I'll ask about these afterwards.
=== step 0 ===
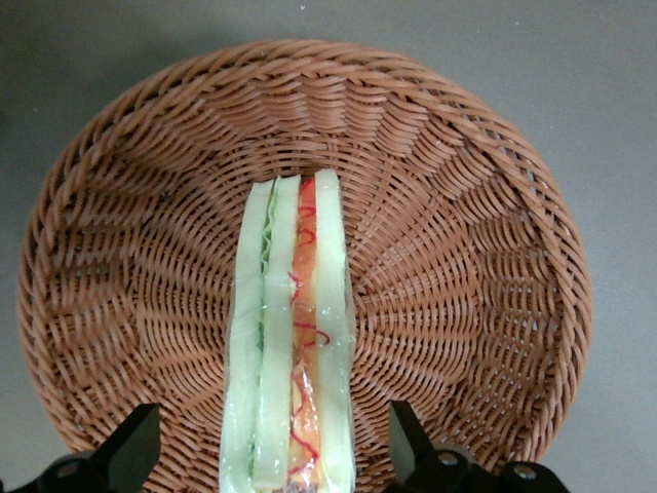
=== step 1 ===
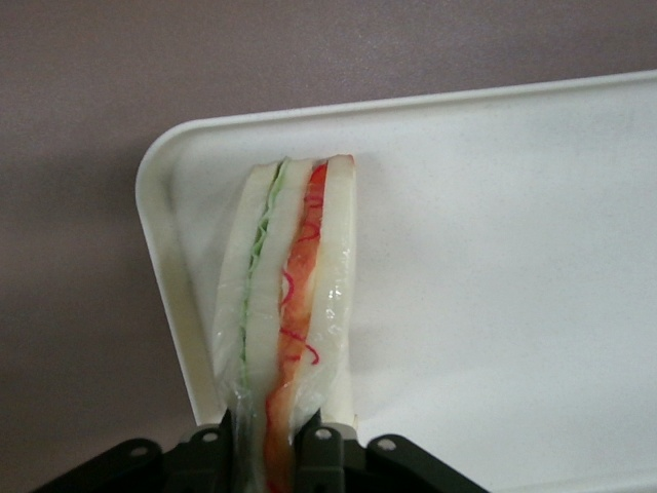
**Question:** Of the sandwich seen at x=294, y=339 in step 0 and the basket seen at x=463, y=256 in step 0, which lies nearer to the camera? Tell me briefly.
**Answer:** Looks like the sandwich.

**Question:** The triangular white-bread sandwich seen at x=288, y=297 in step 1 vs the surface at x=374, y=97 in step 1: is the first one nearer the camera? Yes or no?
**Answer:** yes

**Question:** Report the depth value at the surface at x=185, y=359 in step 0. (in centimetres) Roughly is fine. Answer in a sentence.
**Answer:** The depth is 25 cm.

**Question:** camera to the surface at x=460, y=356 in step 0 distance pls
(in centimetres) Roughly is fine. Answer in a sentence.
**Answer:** The camera is 25 cm from the surface at x=460, y=356 in step 0.

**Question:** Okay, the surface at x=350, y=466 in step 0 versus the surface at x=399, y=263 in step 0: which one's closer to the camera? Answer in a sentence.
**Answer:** It looks like the surface at x=350, y=466 in step 0 is nearer.

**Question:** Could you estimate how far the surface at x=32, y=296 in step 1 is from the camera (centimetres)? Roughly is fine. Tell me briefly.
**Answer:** Looks like 20 cm.

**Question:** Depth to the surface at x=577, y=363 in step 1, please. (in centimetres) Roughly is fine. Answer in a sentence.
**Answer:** I'd say 24 cm.

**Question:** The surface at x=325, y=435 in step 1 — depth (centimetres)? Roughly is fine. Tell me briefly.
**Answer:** About 11 cm.

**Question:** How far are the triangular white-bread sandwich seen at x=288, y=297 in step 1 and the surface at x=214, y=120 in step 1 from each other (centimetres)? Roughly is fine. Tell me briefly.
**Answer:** 10 cm or so.

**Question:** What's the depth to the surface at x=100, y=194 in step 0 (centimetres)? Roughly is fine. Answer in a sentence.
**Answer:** It's 20 cm away.

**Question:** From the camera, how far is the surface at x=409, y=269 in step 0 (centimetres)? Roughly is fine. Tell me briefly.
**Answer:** Around 23 cm.

